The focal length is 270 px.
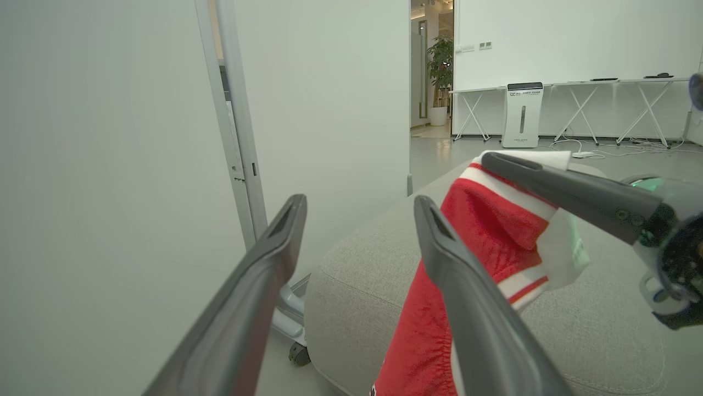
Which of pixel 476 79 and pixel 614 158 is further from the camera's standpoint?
pixel 476 79

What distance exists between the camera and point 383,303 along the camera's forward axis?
1.382 feet

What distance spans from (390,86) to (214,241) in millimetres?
951

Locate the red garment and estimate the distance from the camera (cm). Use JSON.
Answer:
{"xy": [483, 237], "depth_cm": 16.1}

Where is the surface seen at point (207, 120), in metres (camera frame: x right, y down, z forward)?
(-0.326, -0.159, 0.600)

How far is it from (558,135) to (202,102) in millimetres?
3461

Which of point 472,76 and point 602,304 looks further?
point 472,76

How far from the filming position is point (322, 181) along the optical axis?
0.927m

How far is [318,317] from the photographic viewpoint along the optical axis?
0.501 meters

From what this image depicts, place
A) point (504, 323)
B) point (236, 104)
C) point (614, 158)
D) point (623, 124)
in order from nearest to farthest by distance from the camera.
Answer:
point (504, 323)
point (236, 104)
point (614, 158)
point (623, 124)

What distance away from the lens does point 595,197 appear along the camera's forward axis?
129 millimetres

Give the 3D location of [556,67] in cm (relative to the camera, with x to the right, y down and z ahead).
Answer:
(217.7, -131.2, 277.0)

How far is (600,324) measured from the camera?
12.52 inches

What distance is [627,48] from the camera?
2.346 metres

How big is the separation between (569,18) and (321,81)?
125.14 inches

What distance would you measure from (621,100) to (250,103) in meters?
3.511

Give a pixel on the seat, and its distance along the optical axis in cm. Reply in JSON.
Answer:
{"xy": [604, 330], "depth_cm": 31.1}

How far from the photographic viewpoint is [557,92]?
9.298 ft

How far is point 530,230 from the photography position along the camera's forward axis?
0.150 meters
